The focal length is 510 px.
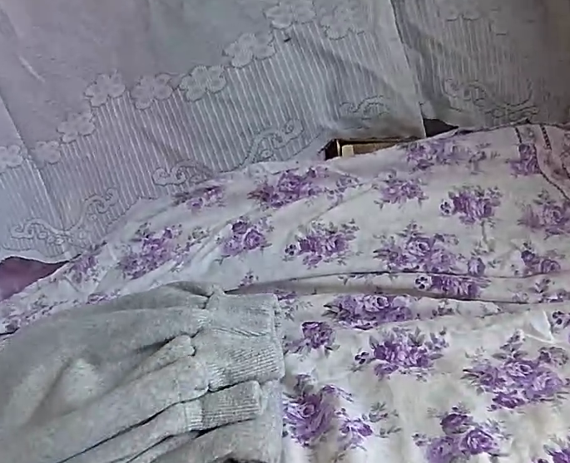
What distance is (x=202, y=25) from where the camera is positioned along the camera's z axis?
1.744ft

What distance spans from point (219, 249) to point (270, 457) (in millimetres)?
273

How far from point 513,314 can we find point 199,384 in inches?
10.12

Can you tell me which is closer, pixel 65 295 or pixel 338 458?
pixel 338 458

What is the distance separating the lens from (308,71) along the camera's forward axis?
1.758 ft

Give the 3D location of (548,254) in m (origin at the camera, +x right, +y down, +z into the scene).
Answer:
(0.243, 0.007, 0.429)

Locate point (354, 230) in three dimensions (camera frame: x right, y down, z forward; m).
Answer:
(0.063, -0.002, 0.469)

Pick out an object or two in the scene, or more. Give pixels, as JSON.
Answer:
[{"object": "lace curtain", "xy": [26, 50]}]

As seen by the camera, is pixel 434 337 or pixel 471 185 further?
pixel 471 185

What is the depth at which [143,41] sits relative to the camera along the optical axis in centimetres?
54.5

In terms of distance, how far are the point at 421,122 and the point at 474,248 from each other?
0.178 metres

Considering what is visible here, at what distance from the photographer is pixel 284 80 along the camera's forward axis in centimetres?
53.5

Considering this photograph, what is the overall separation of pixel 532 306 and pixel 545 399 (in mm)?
114

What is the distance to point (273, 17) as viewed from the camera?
1.717 feet

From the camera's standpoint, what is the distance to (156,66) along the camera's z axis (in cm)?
54.9

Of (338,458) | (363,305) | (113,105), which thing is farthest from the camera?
(113,105)

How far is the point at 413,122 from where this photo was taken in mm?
559

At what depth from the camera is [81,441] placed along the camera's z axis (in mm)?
227
